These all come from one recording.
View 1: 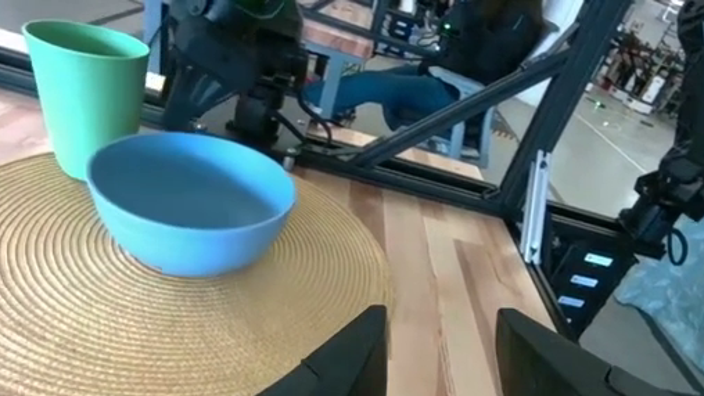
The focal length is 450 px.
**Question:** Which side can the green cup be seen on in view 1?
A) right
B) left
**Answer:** B

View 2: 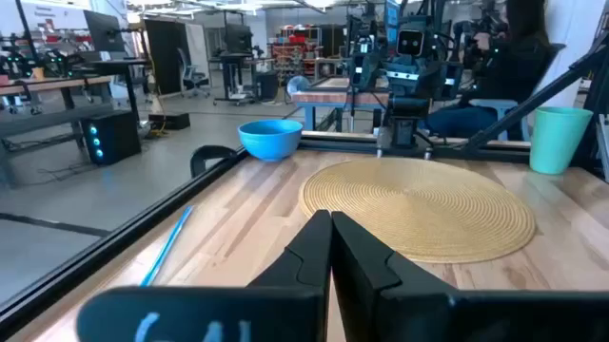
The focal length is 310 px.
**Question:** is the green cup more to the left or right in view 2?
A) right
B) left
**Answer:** A

